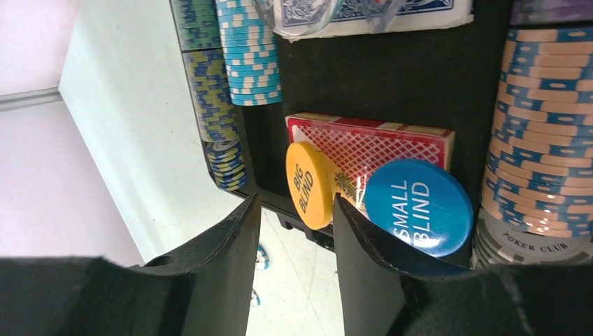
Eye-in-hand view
The yellow disc at pixel (312,168): how long? Answer: Approximately 4.9 cm.
How far is the yellow disc at pixel (312,168) to the blue disc at pixel (417,201)? Answer: Approximately 5.6 cm.
Along the viewing direction, how far away is the yellow disc at pixel (312,168)? Answer: Approximately 16.3 cm.
